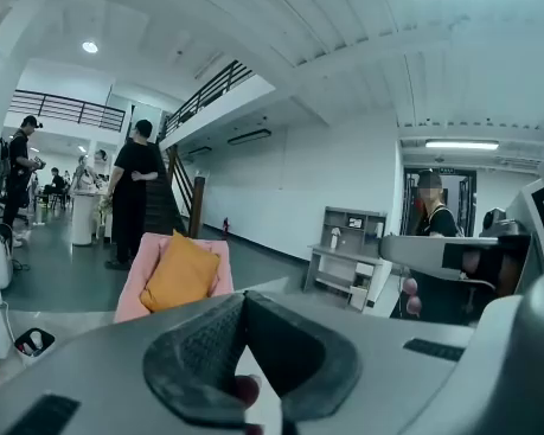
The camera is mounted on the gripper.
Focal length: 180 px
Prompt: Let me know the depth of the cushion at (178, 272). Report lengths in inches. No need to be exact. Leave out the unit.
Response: 37

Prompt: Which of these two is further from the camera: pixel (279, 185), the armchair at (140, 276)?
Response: pixel (279, 185)

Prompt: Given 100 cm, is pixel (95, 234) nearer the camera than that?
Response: No

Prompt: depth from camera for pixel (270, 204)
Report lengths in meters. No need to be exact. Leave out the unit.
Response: 3.67

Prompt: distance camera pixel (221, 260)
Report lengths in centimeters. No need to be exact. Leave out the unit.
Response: 120

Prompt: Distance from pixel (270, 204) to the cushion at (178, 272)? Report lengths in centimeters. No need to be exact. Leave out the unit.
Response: 284

